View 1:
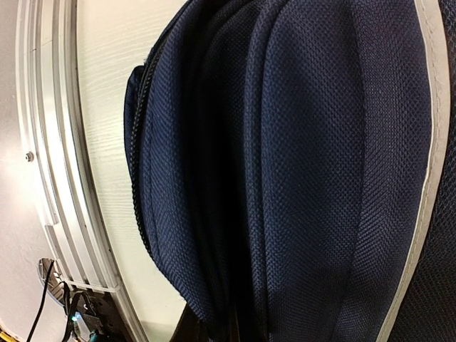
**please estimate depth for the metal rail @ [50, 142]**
0.215 m.

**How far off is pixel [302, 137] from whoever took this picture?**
0.064 m.

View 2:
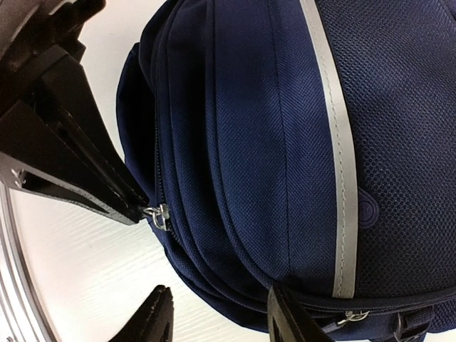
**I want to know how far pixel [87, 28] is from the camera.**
0.291 m.

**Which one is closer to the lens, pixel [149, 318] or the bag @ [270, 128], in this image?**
Pixel [149, 318].

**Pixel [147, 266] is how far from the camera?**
0.212 m.

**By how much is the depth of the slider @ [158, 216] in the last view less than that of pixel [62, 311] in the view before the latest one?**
0.172 m.

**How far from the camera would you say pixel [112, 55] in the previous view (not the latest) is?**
0.197 m.

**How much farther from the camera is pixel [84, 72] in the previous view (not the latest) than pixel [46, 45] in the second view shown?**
0.124 m.

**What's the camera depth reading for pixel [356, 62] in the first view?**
0.058 m.

